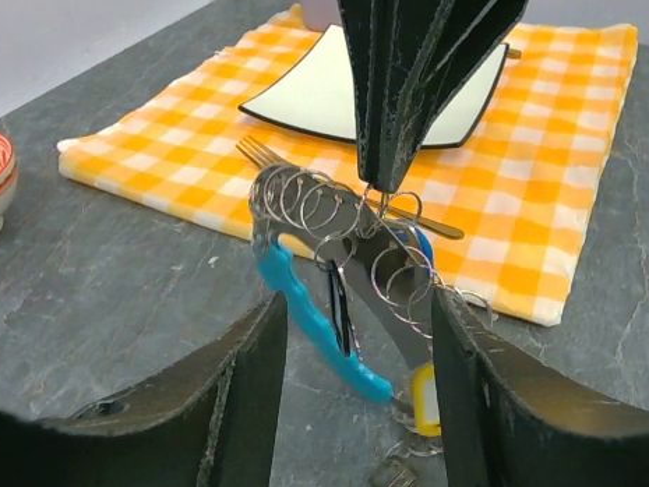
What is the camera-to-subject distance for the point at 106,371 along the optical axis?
0.34 m

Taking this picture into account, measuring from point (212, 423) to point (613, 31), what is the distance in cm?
68.2

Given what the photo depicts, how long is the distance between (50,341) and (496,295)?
0.943 ft

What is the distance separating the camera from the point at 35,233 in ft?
1.47

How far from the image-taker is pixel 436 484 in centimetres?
27.1

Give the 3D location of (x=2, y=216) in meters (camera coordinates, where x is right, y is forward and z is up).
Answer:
(-0.255, 0.452, 0.021)

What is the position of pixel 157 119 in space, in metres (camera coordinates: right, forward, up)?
(-0.166, 0.556, 0.124)

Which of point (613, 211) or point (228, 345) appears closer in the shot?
point (228, 345)

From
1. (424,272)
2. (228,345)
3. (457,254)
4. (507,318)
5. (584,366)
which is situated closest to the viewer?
(228,345)

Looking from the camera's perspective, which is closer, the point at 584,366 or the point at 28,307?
the point at 584,366

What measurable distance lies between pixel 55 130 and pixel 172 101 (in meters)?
0.12

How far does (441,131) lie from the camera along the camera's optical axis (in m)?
0.47

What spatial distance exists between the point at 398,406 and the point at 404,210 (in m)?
0.17

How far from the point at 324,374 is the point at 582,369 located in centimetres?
15.1

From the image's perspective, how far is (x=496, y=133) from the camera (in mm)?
479

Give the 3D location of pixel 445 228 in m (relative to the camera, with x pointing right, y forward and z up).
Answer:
(0.090, 0.399, 0.011)

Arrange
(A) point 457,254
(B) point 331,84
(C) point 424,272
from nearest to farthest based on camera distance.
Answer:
(C) point 424,272 < (A) point 457,254 < (B) point 331,84

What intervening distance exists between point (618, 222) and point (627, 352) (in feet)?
0.40

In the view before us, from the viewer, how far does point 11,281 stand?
1.348 feet

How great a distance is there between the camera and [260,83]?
59.2cm

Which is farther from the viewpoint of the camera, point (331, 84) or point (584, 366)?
point (331, 84)

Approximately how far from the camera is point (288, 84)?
557mm

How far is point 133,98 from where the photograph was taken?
604 mm
